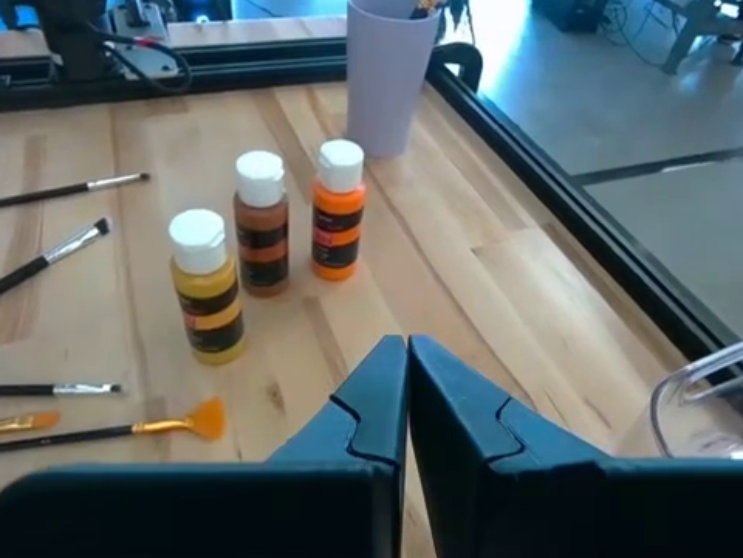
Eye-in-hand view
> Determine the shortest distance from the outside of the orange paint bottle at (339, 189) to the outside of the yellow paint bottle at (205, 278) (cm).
7.3 cm
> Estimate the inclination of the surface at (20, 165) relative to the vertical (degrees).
90°
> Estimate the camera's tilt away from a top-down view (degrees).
43°
